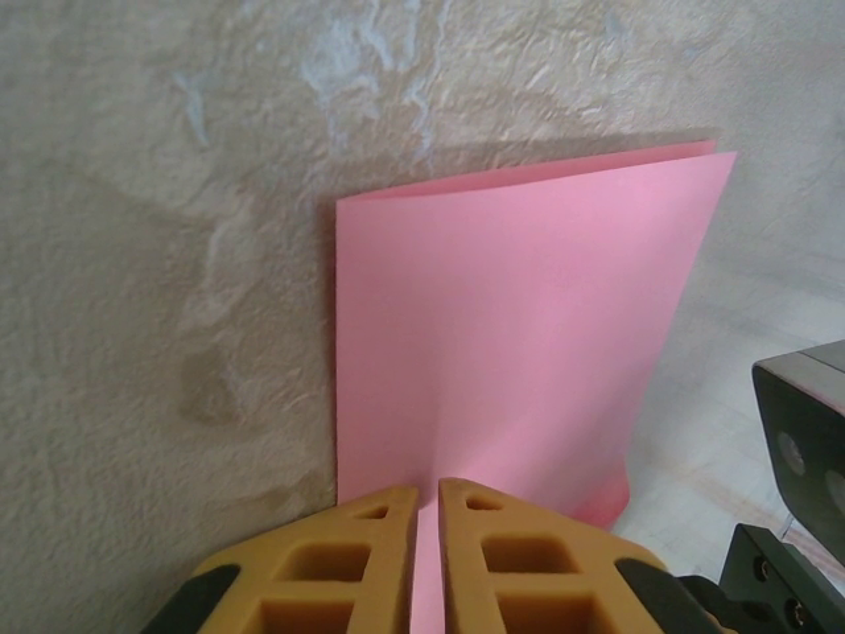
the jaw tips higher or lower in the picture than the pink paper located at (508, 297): lower
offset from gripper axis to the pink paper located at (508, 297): right: 1 centimeter and up: 4 centimeters
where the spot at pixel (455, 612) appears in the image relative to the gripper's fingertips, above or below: below
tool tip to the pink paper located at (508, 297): 4 centimeters
